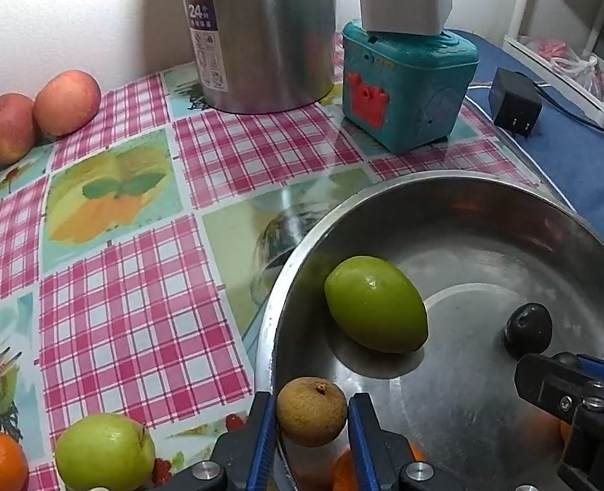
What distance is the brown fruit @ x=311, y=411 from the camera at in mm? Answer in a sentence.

The depth is 107 millimeters.

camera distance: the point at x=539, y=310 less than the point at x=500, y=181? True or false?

True

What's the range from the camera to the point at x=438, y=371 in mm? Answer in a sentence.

It's 164 millimeters away.

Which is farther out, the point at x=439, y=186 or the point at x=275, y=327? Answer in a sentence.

The point at x=439, y=186 is the more distant one.

